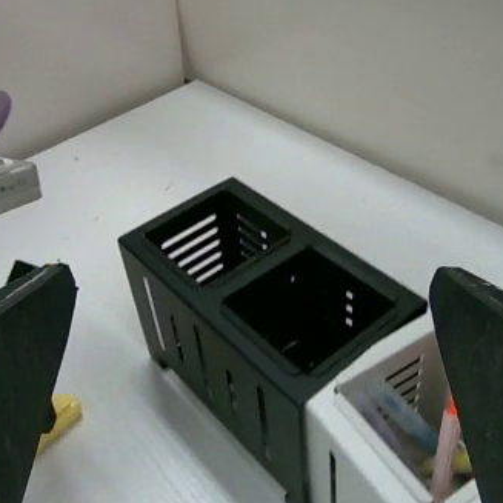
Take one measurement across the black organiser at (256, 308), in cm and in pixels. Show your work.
Real size: about 14.1 cm
Opposite edges: (202, 399), (311, 228)
Apparent size = sqrt((311 - 202)^2 + (399 - 228)^2) = 203 px
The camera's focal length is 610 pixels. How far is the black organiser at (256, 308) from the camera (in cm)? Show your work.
Depth = focal length * real size / apparent size = 610 * 14.1 / 203 = 42.4 cm
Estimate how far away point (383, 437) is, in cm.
32.2
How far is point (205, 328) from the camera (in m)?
0.36
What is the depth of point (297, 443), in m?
0.32
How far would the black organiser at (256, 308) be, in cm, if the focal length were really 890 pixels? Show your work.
Depth = focal length * real size / apparent size = 890 * 14.1 / 203 = 61.8 cm
